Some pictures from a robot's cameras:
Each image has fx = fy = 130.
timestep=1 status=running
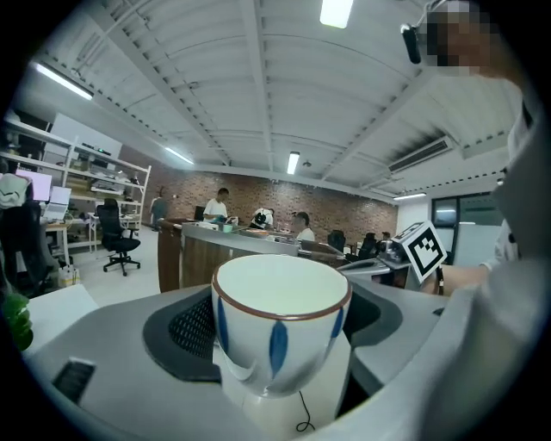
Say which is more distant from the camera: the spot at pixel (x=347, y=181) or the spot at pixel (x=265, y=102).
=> spot at pixel (x=347, y=181)
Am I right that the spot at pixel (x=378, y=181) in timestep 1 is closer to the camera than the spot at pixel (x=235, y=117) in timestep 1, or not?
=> No.
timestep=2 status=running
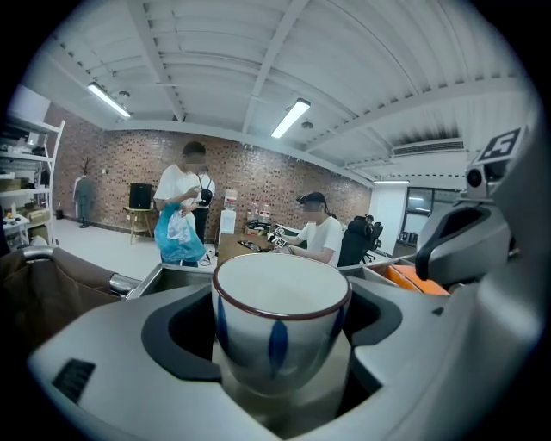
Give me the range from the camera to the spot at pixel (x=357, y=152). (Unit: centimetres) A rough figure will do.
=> 286
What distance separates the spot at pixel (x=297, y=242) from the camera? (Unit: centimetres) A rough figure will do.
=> 161
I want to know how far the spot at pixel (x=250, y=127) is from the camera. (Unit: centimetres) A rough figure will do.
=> 266
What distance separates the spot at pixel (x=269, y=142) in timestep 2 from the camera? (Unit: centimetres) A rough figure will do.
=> 289
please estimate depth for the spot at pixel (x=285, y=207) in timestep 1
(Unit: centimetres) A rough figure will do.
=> 407
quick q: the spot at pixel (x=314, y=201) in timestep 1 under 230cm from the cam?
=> No.
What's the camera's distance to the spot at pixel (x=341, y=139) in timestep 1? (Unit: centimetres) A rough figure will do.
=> 213
